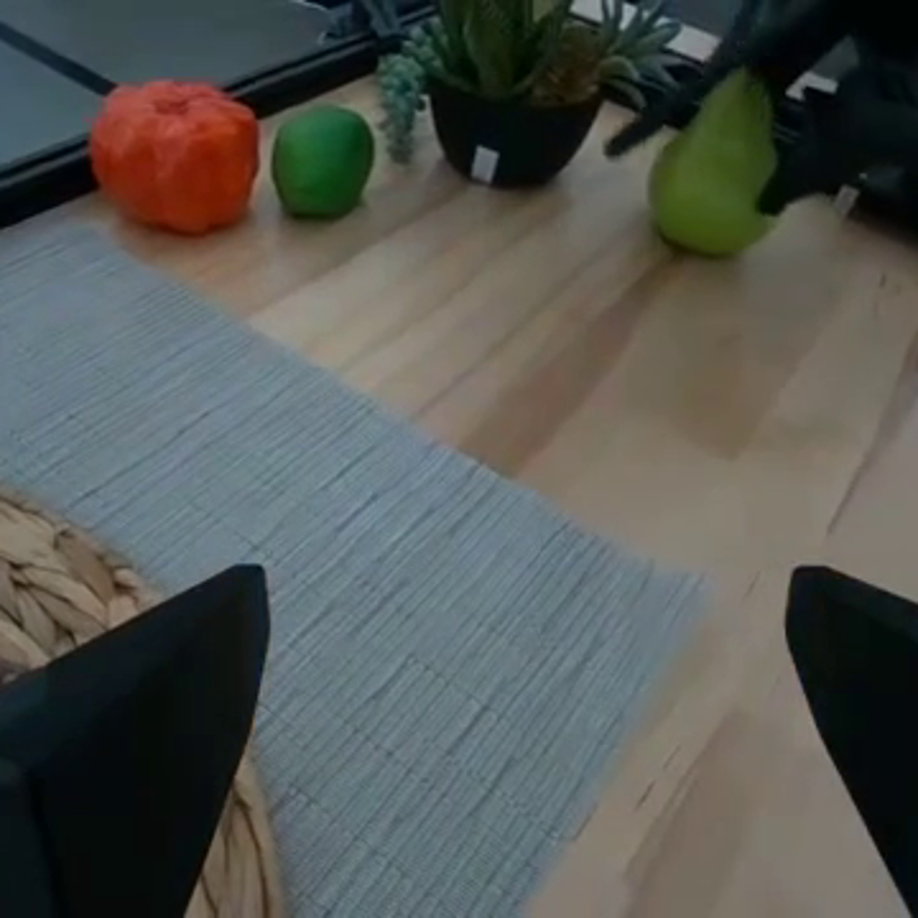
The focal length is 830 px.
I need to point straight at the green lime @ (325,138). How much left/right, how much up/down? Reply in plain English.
Translate 81 millimetres to the left and 69 millimetres up.

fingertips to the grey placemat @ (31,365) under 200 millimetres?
Nope.

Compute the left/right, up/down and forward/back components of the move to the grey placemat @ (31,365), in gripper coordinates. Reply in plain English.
Measured from the fingertips in the gripper's frame, the grey placemat @ (31,365) lies 188 millimetres to the left, 21 millimetres down and 233 millimetres forward.

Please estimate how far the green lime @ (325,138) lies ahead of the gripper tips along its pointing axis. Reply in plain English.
344 millimetres ahead.

